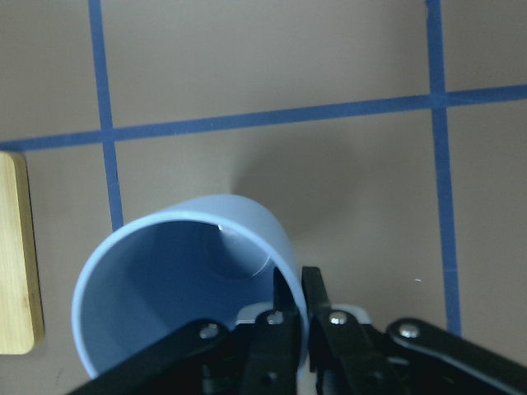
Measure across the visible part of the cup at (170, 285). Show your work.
Physical size ≈ 7.7 cm
Edges: (75, 286), (300, 285)
Size in the image = √((300 − 75)² + (286 − 285)²) = 225 px
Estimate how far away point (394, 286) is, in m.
0.253
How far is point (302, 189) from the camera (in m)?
0.257
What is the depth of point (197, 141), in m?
0.265
